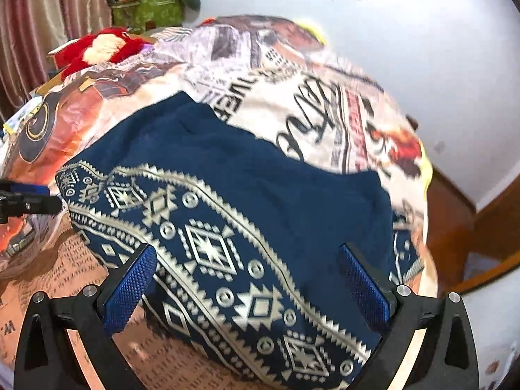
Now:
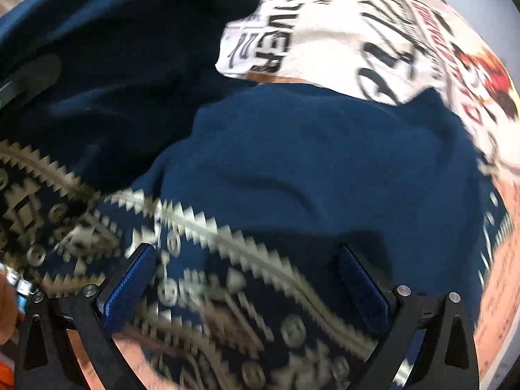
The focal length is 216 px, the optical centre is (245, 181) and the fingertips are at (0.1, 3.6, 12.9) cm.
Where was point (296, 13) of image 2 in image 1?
[250, 87]
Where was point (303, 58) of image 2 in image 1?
[243, 118]
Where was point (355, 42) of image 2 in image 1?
[283, 114]
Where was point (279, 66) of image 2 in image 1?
[227, 120]
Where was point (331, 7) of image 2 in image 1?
[277, 86]
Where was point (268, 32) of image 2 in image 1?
[226, 95]
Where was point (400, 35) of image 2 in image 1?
[317, 113]
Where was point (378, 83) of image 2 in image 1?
[290, 143]
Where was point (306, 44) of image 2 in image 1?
[249, 110]
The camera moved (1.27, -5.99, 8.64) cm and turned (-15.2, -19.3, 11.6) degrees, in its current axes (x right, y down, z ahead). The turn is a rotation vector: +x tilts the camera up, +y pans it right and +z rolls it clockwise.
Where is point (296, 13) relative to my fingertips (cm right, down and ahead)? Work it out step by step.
Same point in image 1: (250, 87)
Lens distortion: too large to triangulate
Depth by eye: about 19.4 cm
Right of the camera: about 6.1 cm
Down from the camera: about -20.0 cm
From the fingertips = (right, down, depth) - fingertips = (6.1, -20.0, 19.4) - (0.1, 3.6, 12.9) = (6.0, -23.6, 6.5) cm
Between the fingers? no
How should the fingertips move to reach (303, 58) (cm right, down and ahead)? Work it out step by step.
Same point in image 1: (243, 118)
Lens distortion: too large to triangulate
Depth by eye: about 20.5 cm
Right of the camera: about 6.4 cm
Down from the camera: about -13.6 cm
From the fingertips = (right, down, depth) - fingertips = (6.4, -13.6, 20.5) - (0.1, 3.6, 12.9) = (6.3, -17.2, 7.6) cm
Between the fingers? no
